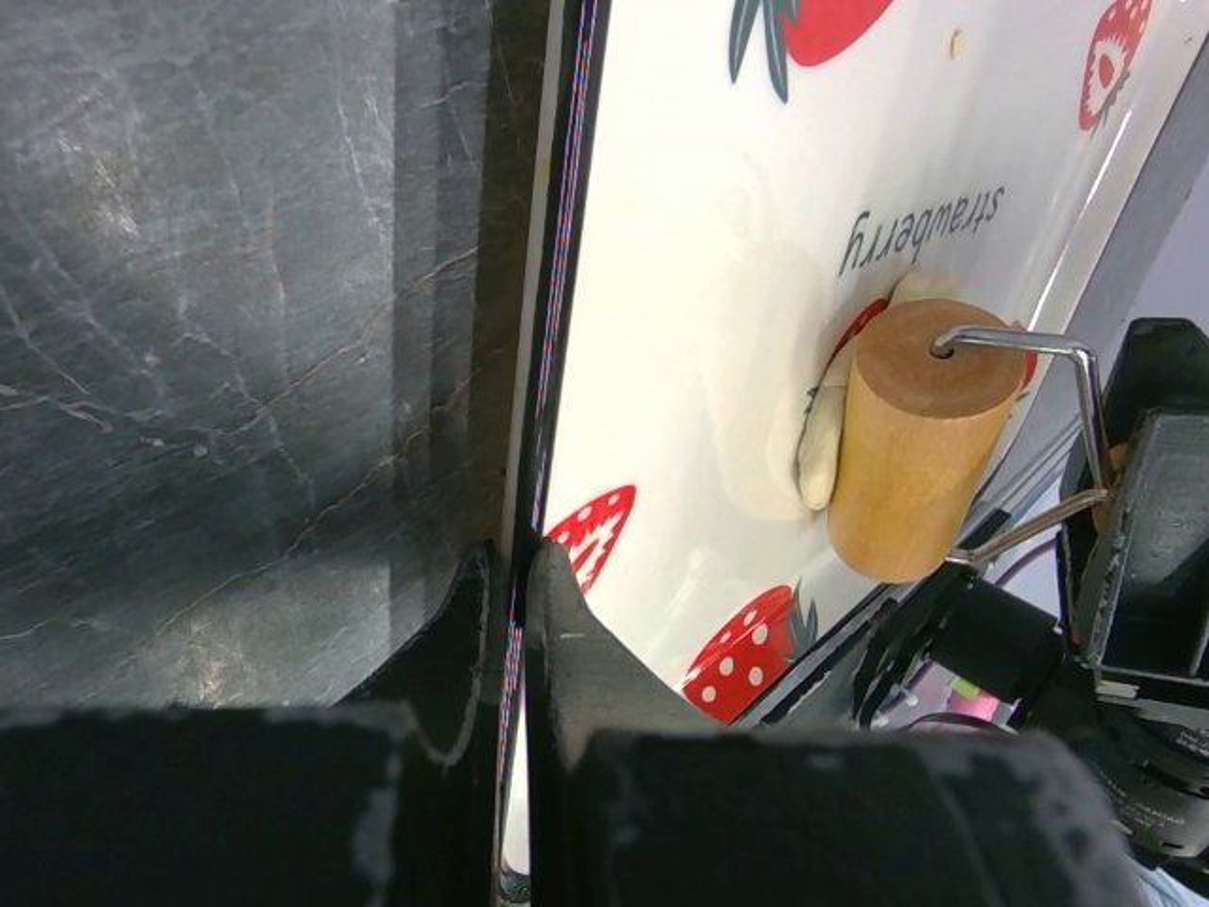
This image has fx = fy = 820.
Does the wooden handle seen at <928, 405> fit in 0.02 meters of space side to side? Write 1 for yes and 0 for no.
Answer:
0
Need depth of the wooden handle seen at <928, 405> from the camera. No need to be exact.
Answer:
The distance between the camera and the wooden handle seen at <928, 405> comes out to 0.20 meters.
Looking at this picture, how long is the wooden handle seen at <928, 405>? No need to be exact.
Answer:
Measured along its longest side, the wooden handle seen at <928, 405> is about 0.08 meters.
